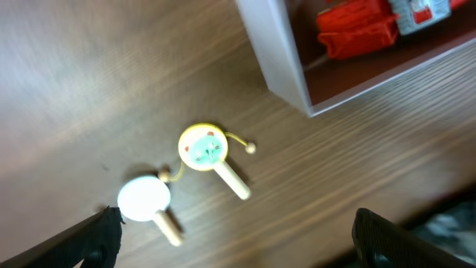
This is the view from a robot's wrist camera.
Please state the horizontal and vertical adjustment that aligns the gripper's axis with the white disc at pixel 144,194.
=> Go 9.6 centimetres to the left and 9.2 centimetres down.
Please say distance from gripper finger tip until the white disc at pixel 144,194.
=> My estimate: 18.2 centimetres.
